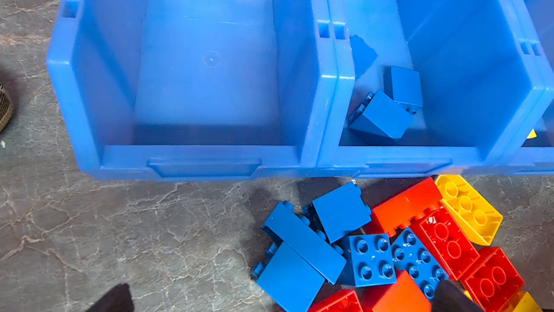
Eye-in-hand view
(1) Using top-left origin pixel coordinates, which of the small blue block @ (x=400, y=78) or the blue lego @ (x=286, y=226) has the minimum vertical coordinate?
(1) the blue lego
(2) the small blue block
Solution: 2
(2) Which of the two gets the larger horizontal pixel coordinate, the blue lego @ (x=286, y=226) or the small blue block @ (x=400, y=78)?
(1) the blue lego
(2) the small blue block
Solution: 2
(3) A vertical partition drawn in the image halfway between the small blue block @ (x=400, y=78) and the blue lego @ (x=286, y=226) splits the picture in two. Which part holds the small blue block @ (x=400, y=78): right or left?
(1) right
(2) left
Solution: 1
